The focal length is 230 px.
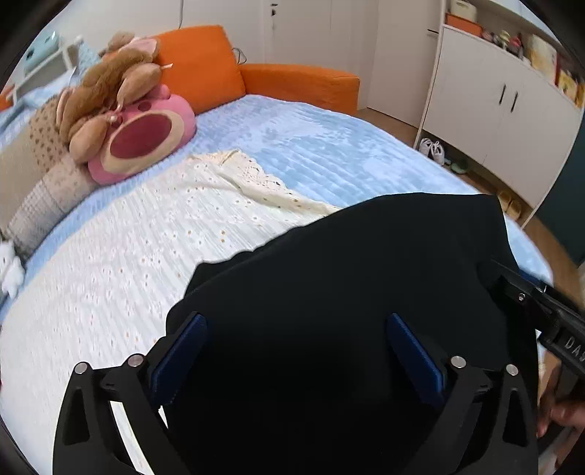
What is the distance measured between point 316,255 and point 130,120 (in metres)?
0.585

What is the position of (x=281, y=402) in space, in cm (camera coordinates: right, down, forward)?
(-0.6, 7.1, 8.8)

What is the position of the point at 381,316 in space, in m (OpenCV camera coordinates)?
(0.044, 0.034, 0.107)

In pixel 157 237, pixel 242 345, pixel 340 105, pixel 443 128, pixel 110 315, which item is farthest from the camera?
pixel 443 128

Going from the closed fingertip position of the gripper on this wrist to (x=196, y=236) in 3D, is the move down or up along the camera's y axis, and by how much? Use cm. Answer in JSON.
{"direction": "up", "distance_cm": 5.3}

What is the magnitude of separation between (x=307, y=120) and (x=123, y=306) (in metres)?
0.539

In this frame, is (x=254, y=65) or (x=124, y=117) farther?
(x=254, y=65)

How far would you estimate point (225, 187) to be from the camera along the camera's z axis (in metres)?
0.334

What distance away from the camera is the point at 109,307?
0.224 meters

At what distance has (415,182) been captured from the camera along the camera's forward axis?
334 millimetres

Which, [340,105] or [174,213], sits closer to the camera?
[174,213]

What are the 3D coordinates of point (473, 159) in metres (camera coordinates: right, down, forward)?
(1.095, -0.561, 0.986)

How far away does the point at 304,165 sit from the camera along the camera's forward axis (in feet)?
1.205

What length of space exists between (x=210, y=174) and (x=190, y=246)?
145 mm

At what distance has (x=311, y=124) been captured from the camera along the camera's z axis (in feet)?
1.570

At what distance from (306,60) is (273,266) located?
165.5 cm

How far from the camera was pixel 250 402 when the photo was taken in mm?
88

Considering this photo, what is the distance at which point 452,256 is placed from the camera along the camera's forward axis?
0.394ft

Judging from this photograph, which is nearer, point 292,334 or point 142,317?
point 292,334

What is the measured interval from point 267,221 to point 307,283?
0.182m

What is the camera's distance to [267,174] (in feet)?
1.169

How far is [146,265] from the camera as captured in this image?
260 millimetres

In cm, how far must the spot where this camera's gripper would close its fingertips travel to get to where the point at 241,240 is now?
16.4

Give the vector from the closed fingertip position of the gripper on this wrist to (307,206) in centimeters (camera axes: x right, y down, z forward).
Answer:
(1.6, -9.2, 15.9)

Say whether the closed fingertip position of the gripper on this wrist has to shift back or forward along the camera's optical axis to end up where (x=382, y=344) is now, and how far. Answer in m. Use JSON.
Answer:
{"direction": "back", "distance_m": 0.031}

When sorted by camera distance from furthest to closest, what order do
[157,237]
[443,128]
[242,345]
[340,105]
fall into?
1. [443,128]
2. [340,105]
3. [157,237]
4. [242,345]

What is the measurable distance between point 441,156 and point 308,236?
4.915 feet
